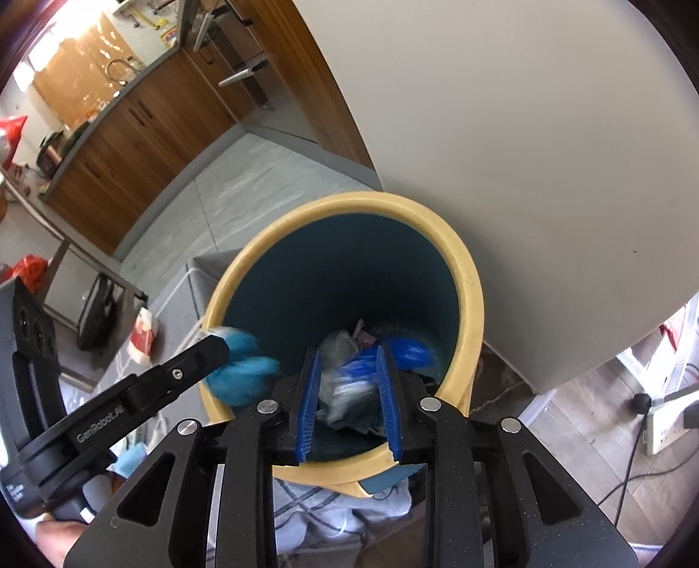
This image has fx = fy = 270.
the spot at pixel [158, 161] z distance from camera: 45.1 inches
which nearer the spot at pixel [184, 327] or the spot at pixel [151, 199]: the spot at pixel [184, 327]
dist the spot at pixel [169, 129] to the spot at pixel [143, 428]: 61.1 inches
